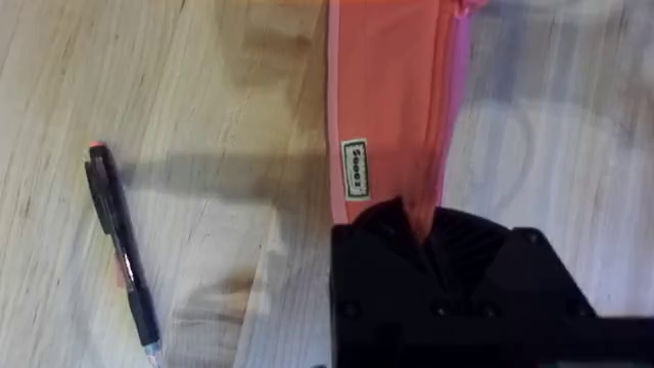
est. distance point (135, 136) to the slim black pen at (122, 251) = 7.4 centimeters.
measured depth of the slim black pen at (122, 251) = 23.1 centimeters.
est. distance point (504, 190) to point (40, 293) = 32.3 centimeters.
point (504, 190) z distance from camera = 28.4 centimeters.
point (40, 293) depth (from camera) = 22.9 centimeters.
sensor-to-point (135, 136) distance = 24.3 centimeters.
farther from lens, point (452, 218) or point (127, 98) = Point (127, 98).
